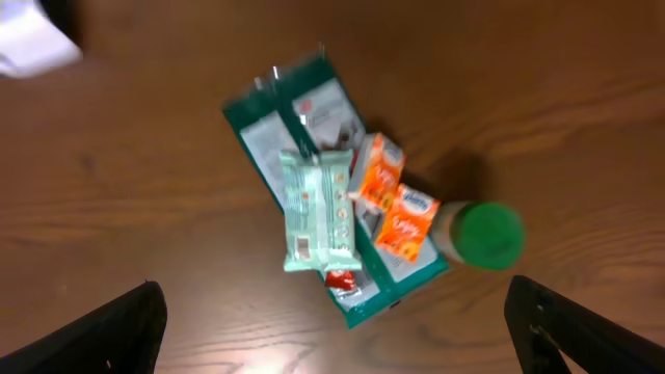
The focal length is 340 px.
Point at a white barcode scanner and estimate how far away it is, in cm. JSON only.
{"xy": [37, 47], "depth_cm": 36.4}
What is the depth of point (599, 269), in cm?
41.3
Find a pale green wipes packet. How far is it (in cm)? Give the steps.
Pixel: (317, 204)
Edges: (318, 155), (323, 270)
Size in pixels = sqrt((323 - 318)^2 + (270 - 155)^2) = 115 px
Actual size: about 12.7 cm
Depth = focal length * actual size / size in pixels = 340 * 12.7 / 115 = 37.5 cm
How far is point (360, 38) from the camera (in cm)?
41.4
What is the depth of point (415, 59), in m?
0.416
